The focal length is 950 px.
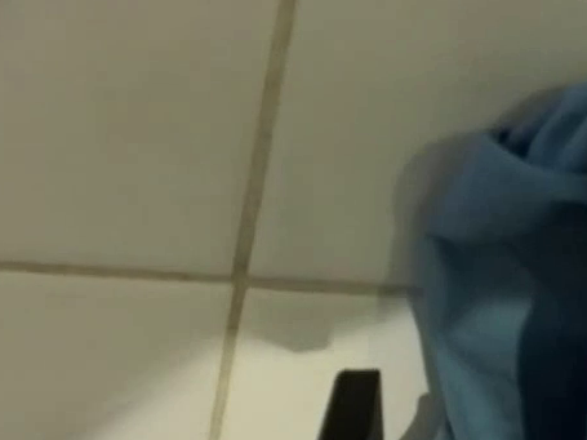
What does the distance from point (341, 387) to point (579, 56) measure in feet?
0.24

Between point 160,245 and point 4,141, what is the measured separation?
1.22 inches

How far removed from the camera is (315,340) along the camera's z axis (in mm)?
194

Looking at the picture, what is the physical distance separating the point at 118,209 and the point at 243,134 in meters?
0.03

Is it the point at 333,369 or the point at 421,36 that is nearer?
the point at 421,36

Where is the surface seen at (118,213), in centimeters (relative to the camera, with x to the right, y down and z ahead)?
(-3.0, -0.1, 17.3)

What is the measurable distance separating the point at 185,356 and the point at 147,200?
36mm

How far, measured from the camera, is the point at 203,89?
163 mm

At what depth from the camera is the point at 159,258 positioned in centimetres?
17.9

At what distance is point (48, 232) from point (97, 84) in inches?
1.16

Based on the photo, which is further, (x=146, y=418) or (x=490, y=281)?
(x=146, y=418)

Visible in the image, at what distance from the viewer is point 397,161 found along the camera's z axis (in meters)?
0.17

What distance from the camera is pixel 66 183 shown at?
169 millimetres

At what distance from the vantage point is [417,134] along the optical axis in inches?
6.77

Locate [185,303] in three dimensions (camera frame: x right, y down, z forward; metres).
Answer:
(-0.020, 0.016, 0.186)

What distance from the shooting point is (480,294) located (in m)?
0.18

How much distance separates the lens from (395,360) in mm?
200

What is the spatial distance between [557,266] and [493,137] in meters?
0.03

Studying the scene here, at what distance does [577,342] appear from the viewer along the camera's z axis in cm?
17.8

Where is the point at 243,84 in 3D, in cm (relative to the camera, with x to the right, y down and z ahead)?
(-0.8, -2.2, 16.3)

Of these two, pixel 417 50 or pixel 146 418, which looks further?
pixel 146 418
